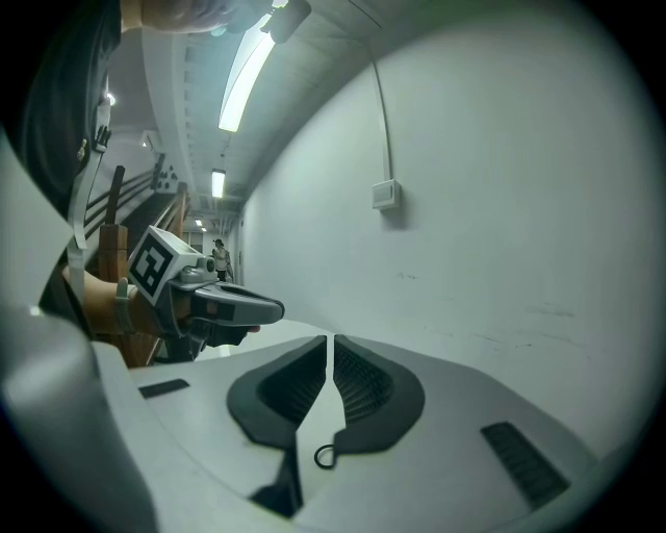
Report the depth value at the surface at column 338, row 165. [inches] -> Around 28.4in.
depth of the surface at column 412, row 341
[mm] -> The surface at column 412, row 341 sits about 445mm away.
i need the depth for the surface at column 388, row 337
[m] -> Looks like 0.516m.
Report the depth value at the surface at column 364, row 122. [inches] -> 22.7in or so.
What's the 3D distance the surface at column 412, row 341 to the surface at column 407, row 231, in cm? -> 35.7cm or so.
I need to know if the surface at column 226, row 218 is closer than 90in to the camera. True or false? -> false
